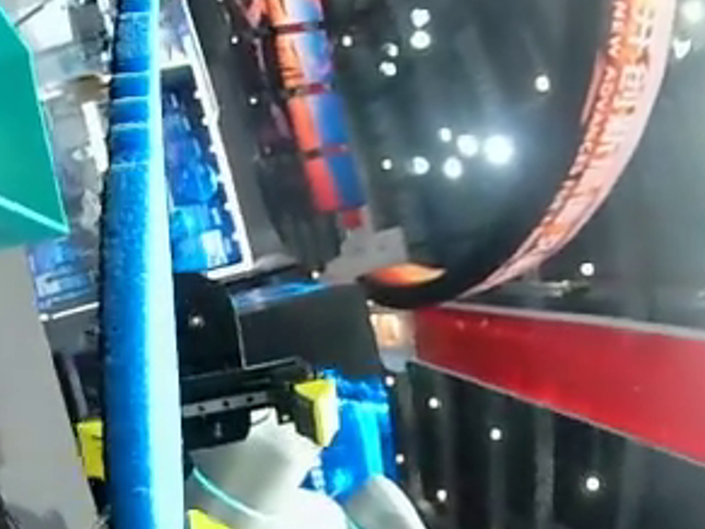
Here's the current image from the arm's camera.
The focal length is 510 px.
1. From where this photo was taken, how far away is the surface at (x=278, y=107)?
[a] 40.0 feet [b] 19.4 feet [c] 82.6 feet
[b]
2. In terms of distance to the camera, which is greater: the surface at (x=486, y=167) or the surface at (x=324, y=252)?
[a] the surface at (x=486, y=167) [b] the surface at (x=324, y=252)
[b]
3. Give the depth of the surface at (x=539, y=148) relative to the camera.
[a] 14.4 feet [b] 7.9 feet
[a]
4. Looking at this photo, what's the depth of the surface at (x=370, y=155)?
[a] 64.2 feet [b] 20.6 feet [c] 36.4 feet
[b]
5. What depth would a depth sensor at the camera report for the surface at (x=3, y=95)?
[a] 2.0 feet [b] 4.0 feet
[a]
